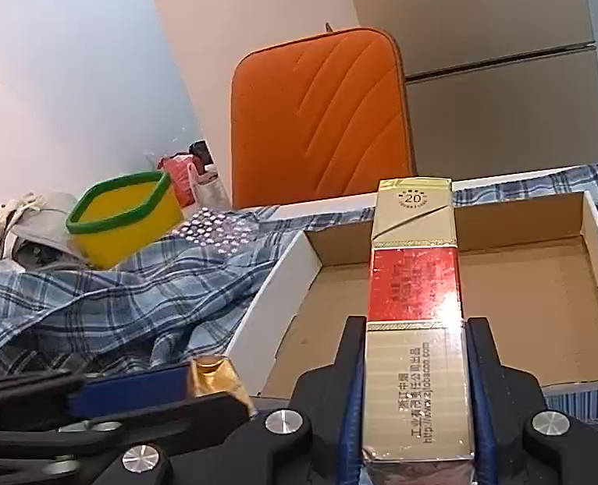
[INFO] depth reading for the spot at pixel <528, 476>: 2.6 inches
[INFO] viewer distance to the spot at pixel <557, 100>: 36.9 inches
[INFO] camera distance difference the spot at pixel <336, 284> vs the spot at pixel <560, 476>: 13.4 inches
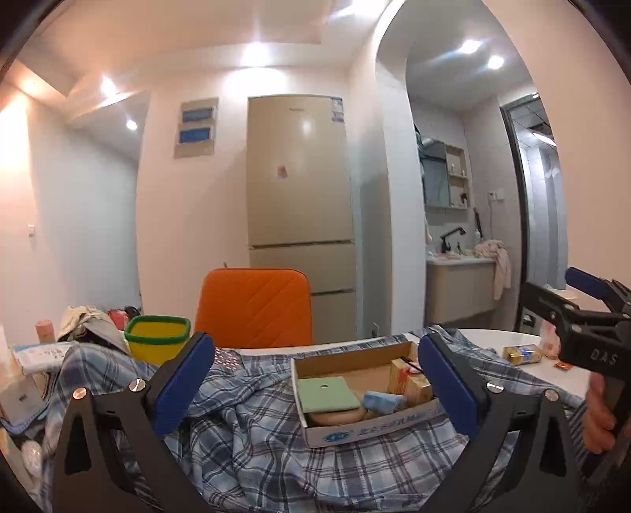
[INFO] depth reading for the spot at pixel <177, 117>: 55.5 inches
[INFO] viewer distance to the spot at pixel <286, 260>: 45.3 inches
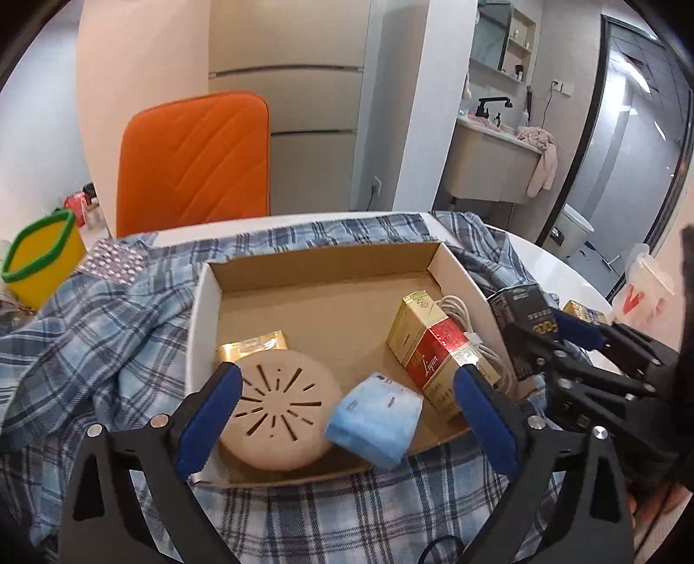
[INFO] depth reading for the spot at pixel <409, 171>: 43.7 inches
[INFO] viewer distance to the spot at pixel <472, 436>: 6.6 inches
